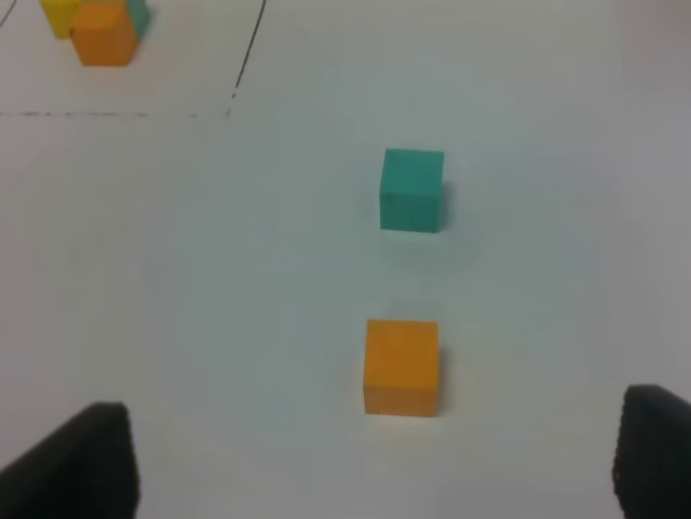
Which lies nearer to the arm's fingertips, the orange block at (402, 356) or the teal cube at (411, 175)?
the orange block

